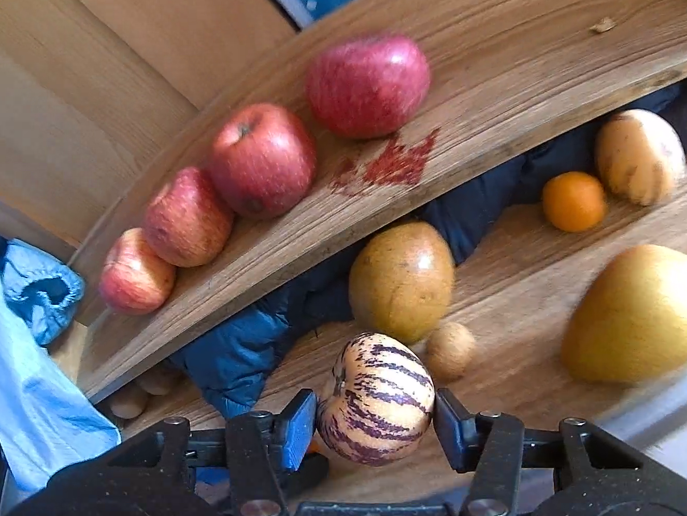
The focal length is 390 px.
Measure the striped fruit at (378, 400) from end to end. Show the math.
Physical span ≈ 4.3 cm
Opposite edges: (349, 459), (406, 347)
Span in the image = √((406 - 349)² + (459 - 347)²) = 126 px
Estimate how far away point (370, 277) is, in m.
0.19
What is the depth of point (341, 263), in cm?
21.8
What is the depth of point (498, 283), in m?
0.21
